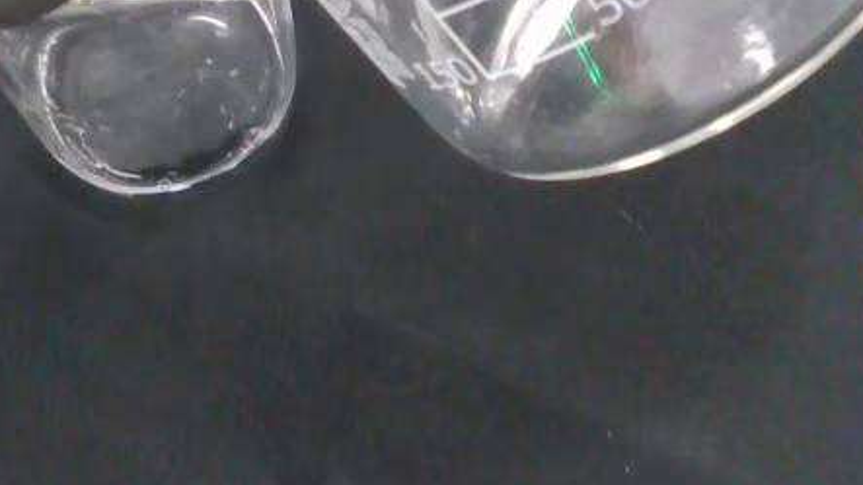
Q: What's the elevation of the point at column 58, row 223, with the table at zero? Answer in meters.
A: About 0.000 m
